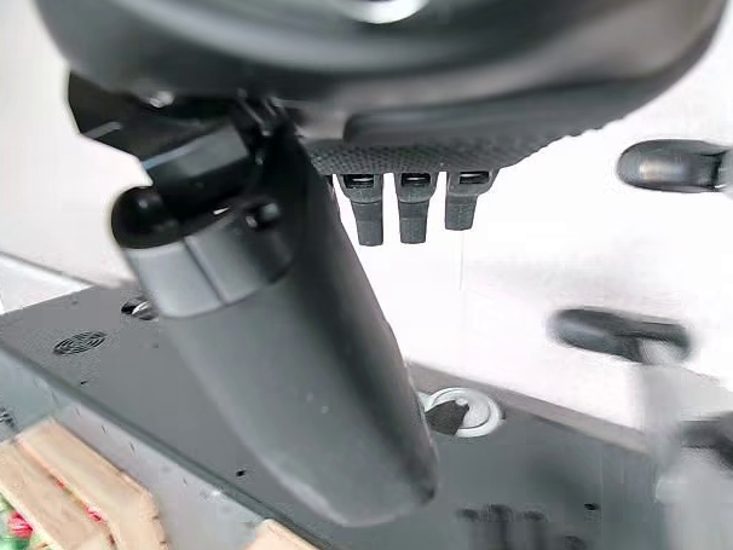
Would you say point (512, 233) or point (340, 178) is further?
point (512, 233)

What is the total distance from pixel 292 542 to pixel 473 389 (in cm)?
39.9

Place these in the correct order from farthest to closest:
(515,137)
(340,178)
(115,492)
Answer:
(115,492) → (340,178) → (515,137)

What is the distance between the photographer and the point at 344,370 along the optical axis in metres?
0.065

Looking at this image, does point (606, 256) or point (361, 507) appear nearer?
point (361, 507)

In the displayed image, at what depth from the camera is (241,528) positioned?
54.0 cm

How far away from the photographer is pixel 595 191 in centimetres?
52.6

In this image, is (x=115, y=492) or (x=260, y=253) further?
(x=115, y=492)

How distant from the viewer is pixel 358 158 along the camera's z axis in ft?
0.269

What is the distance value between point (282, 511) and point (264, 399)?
1.758 feet

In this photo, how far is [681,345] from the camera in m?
0.526

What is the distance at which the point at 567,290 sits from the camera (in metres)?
0.583

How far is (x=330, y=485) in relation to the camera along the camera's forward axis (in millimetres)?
75

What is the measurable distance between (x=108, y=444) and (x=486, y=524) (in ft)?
2.519

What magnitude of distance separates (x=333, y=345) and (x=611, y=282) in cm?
61.9

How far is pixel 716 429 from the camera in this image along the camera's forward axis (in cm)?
31.7

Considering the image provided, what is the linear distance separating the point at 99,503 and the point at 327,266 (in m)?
0.864

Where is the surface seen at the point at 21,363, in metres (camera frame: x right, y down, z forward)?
(-0.816, 0.209, 0.858)

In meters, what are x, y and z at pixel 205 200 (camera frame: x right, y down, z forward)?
(-0.024, -0.011, 0.055)

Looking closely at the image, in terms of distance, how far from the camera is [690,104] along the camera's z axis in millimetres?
450

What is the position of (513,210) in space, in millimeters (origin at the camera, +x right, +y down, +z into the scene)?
(234, -103, 582)

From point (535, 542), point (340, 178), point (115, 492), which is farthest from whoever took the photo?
point (115, 492)

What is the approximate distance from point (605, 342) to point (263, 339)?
0.630 meters
